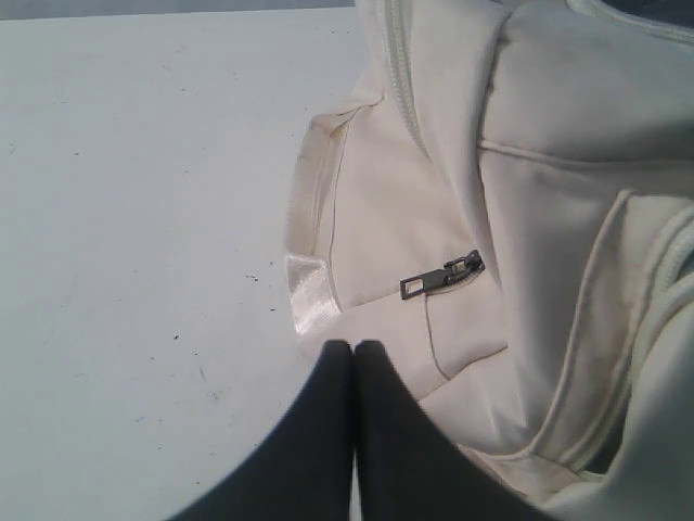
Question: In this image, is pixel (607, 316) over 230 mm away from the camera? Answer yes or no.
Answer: No

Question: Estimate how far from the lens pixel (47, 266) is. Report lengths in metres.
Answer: It's about 0.323 m away.

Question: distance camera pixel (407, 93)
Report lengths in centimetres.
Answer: 16.6 cm or so.

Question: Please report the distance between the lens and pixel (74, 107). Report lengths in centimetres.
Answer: The camera is 46.2 cm from pixel (74, 107).

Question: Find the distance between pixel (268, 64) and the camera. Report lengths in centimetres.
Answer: The depth is 51.2 cm.

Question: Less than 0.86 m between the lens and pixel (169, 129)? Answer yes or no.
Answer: Yes

